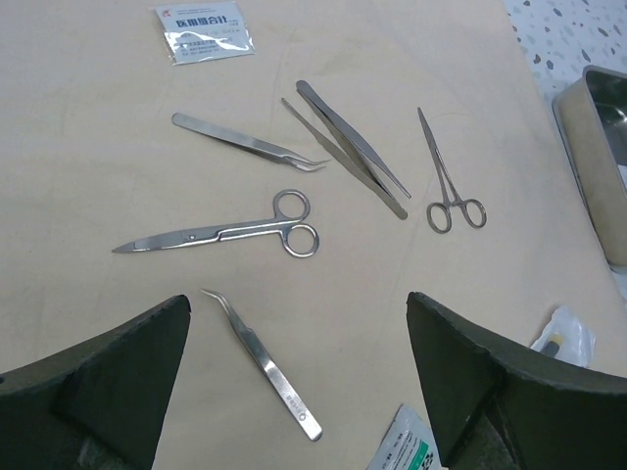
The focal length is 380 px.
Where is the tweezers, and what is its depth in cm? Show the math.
Position in the image: (260, 147)
Endpoints: (172, 119), (320, 168)
Size in the image = sqrt((320 - 172)^2 + (168 - 119)^2) = 156 px
Real size: about 11.4 cm
Depth = focal length * real size / size in the image = 380 * 11.4 / 156 = 27.8 cm
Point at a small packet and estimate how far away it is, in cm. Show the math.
Position in the image: (203, 31)
Endpoints: (165, 36), (245, 24)
Size in the image = sqrt((245 - 165)^2 + (36 - 24)^2) = 81 px
Real size: about 6.5 cm
Depth = focal length * real size / size in the image = 380 * 6.5 / 81 = 30.5 cm
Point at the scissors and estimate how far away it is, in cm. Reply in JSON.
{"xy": [460, 203], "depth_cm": 34.5}
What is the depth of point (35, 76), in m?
0.245
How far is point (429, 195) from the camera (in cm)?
33.6
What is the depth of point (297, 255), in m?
0.272
